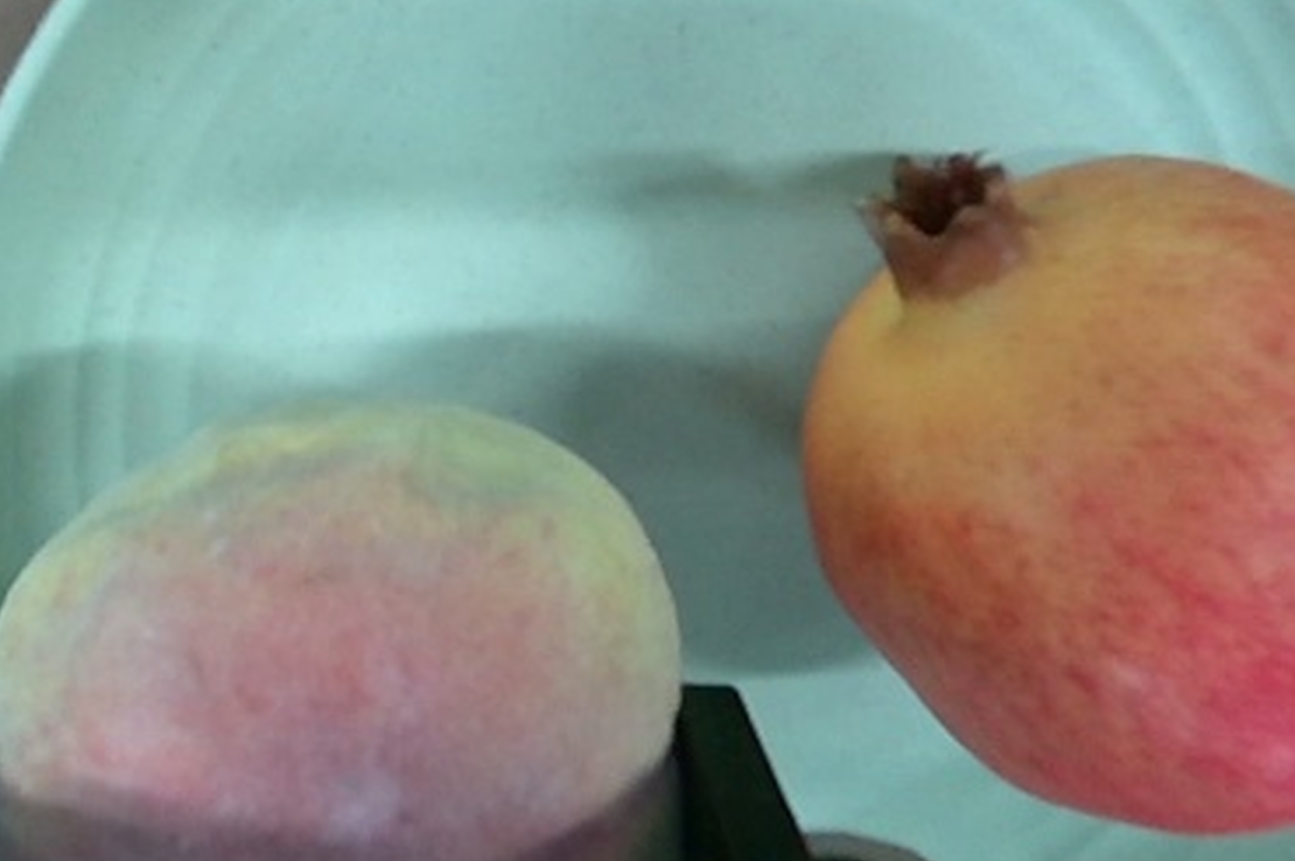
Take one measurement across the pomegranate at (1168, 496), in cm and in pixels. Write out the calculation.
True size ≈ 7.4 cm
Endpoints: (1163, 827), (1175, 159)
Apparent size = √((1175 - 1163)² + (827 - 159)²) = 668 px
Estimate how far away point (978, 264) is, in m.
0.154
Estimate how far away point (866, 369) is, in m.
0.164
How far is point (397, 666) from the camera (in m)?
0.114
